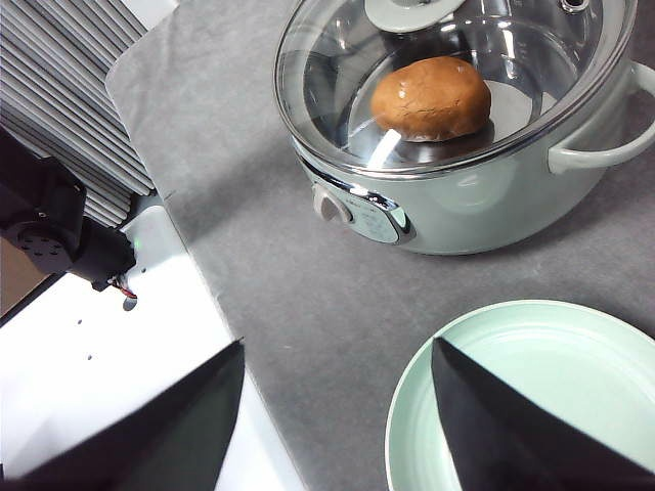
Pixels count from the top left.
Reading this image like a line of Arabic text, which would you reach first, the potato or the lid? the lid
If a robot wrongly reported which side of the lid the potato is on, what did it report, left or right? right
